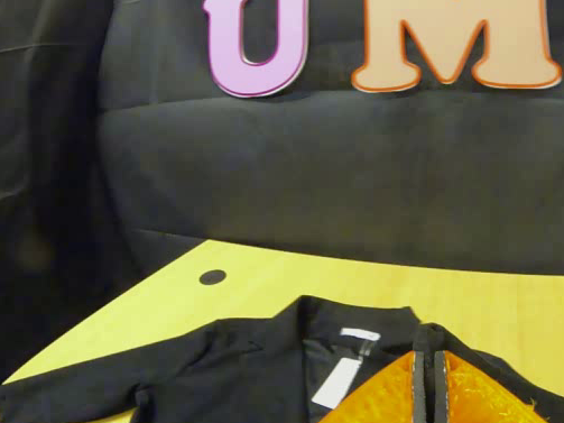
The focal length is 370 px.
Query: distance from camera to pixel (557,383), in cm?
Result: 28.2 centimetres.
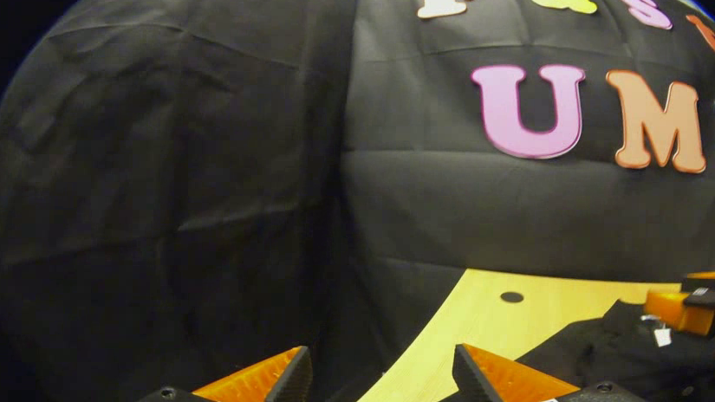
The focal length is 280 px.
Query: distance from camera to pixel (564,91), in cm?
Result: 49.1 centimetres.
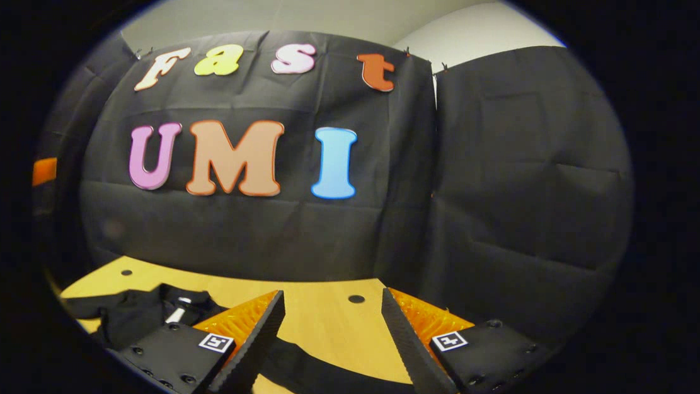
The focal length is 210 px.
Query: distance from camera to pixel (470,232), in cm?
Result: 73.4 centimetres.
